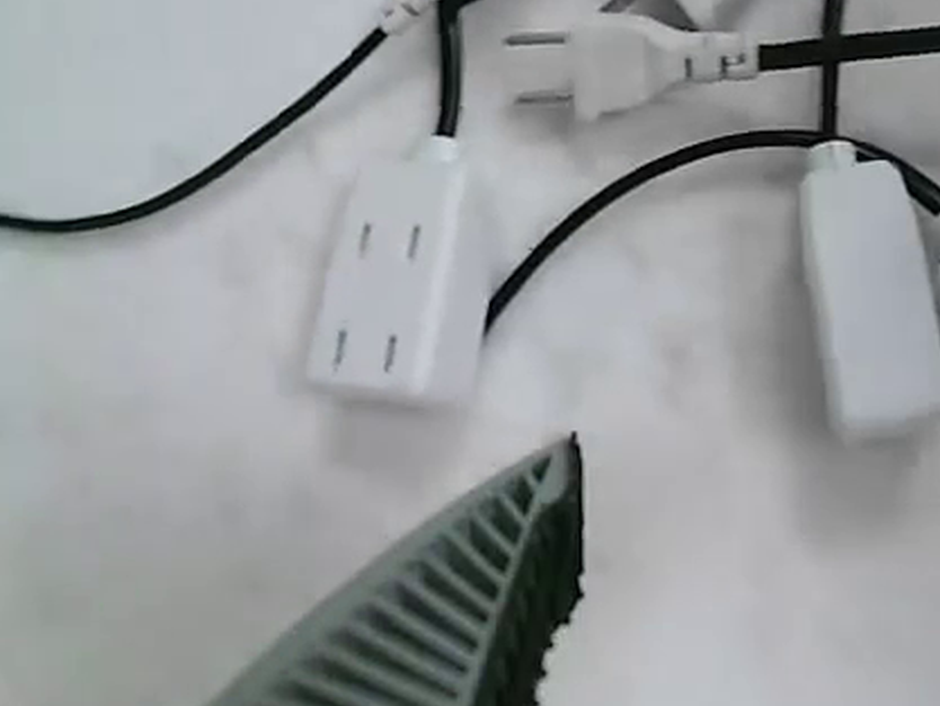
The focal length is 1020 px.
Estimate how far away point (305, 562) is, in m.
0.20
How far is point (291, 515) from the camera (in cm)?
20.4
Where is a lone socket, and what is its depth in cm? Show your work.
Position in the image: (391, 274)
Edges: (384, 398), (441, 138)
Span in pixels = sqrt((441 - 384)^2 + (398 - 138)^2) = 266 px
True span ≈ 4.9 cm
Depth = focal length * true span / span in pixels = 1020 * 4.9 / 266 = 18.8 cm
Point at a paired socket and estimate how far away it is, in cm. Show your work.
Position in the image: (875, 289)
Edges: (846, 145), (897, 436)
Span in pixels = sqrt((897 - 846)^2 + (436 - 145)^2) = 295 px
True span ≈ 5.2 cm
Depth = focal length * true span / span in pixels = 1020 * 5.2 / 295 = 18.0 cm
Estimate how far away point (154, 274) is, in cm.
21.2
